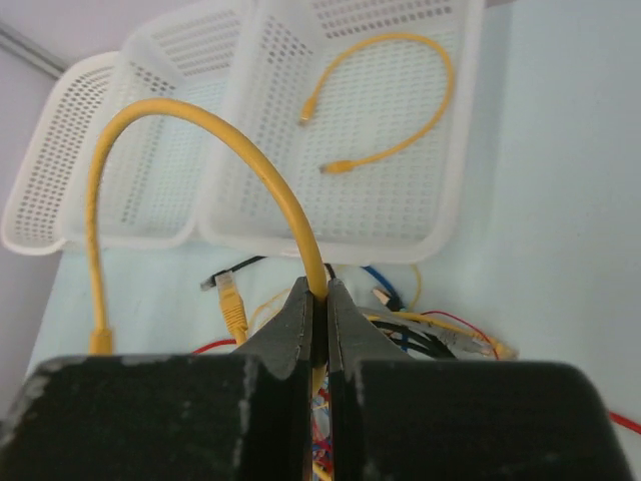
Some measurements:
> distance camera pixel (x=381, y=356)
7.7 cm
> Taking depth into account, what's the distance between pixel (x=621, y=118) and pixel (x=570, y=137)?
4.1 cm
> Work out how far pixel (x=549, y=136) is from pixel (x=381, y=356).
37.4 cm
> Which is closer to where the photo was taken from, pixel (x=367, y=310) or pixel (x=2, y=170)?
pixel (x=367, y=310)
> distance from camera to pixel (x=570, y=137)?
35.8 cm
